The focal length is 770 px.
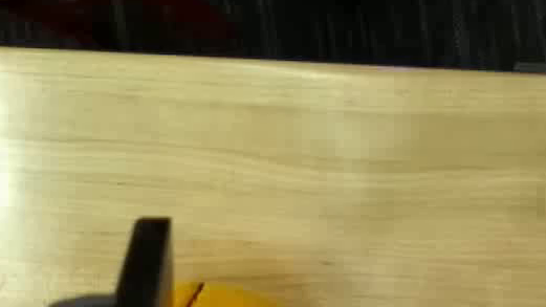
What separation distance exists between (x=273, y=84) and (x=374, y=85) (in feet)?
0.19

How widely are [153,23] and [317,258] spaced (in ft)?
3.45

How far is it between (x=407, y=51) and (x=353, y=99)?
3.131 ft

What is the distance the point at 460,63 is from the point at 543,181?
957mm

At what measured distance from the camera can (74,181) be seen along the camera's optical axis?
46.2cm

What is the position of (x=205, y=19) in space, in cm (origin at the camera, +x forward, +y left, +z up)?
(124.9, 11.0, 21.8)

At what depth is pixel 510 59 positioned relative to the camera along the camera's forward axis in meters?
1.33

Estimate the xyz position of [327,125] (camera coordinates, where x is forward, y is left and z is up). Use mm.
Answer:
(435, -30, 16)

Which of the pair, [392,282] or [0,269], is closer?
[392,282]

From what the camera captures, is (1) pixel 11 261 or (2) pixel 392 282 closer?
(2) pixel 392 282

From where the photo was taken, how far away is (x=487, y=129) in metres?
0.42

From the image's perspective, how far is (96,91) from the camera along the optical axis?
18.00 inches

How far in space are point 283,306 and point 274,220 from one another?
50mm

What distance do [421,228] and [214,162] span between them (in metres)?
0.12

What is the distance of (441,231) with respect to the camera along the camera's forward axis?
1.401ft

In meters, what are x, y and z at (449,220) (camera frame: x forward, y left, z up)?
(0.426, -0.097, -0.037)

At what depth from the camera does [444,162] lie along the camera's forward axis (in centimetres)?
42.5

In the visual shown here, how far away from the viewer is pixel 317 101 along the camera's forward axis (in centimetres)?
43.5

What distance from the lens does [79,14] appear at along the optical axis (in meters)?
1.34

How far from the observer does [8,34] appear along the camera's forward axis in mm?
1473
